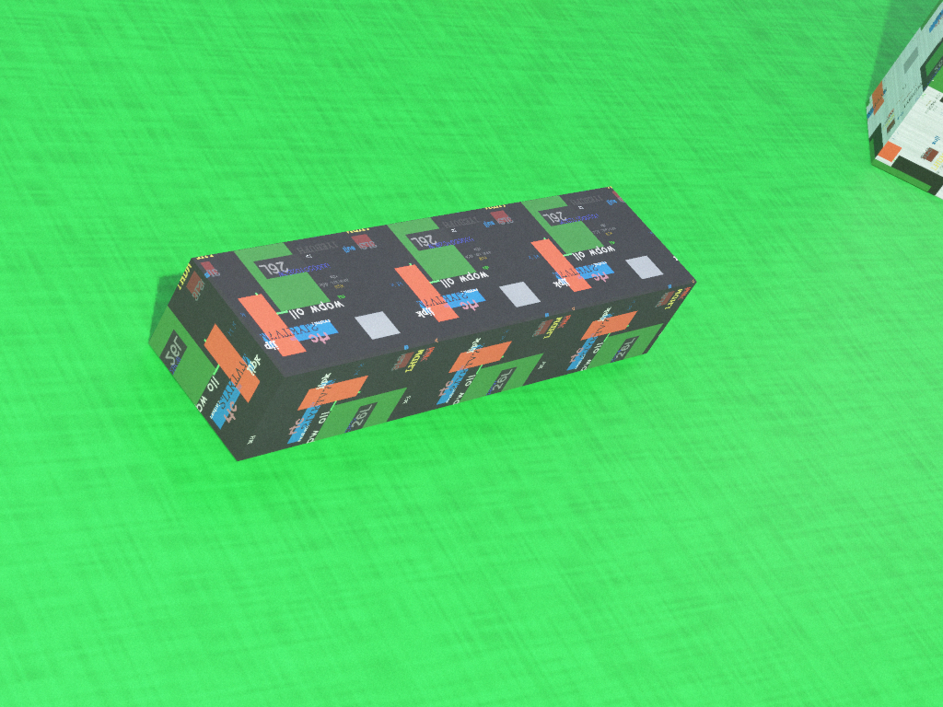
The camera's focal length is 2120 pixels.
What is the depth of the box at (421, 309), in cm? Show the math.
True span ≈ 5.9 cm
Opposite edges: (399, 223), (447, 405)
Apparent span = √((447 - 399)² + (405 - 223)²) = 188 px
Distance = focal length × true span / apparent span = 2120 × 5.9 / 188 = 66.5 cm
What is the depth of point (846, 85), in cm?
97.8
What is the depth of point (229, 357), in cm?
60.3
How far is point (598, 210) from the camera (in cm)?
72.6
